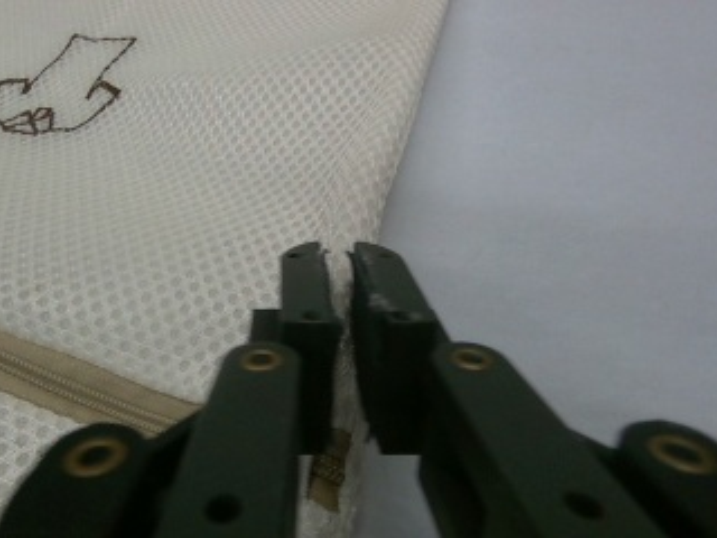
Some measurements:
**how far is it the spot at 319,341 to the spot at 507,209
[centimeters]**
8.7

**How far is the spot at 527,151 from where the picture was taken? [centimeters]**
15.6

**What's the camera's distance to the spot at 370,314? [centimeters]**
8.2

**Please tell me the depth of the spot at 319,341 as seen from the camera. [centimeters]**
7.7

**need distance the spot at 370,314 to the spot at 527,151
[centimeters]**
10.0

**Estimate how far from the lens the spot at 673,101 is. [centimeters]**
16.6

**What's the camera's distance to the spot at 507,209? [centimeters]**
14.4

